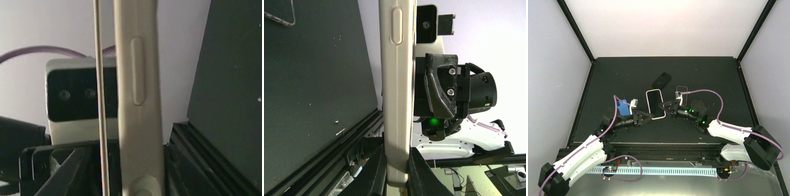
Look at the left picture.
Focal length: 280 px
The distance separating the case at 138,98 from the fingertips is 1.6 inches.
